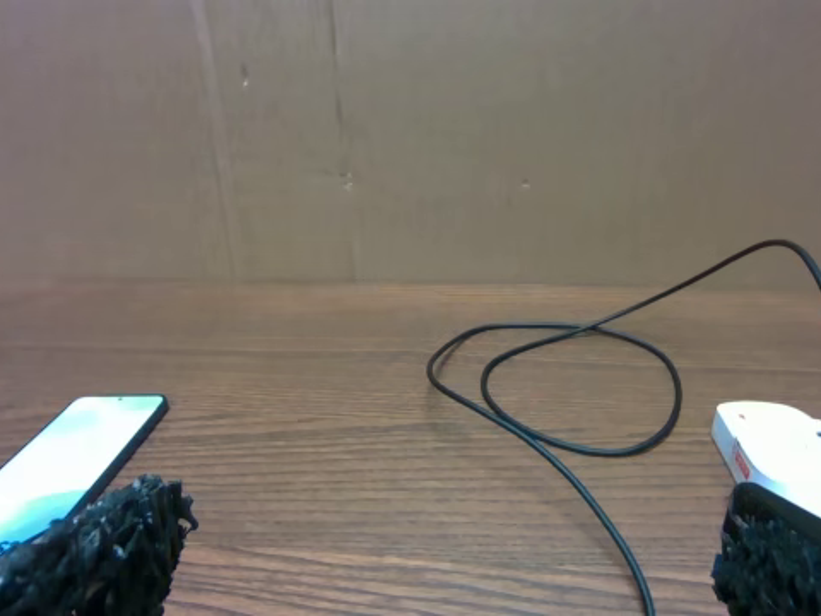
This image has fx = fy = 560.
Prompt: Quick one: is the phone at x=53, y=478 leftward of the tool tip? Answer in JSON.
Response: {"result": true}

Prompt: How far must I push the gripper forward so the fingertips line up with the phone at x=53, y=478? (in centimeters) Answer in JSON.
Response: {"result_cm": 20.1}

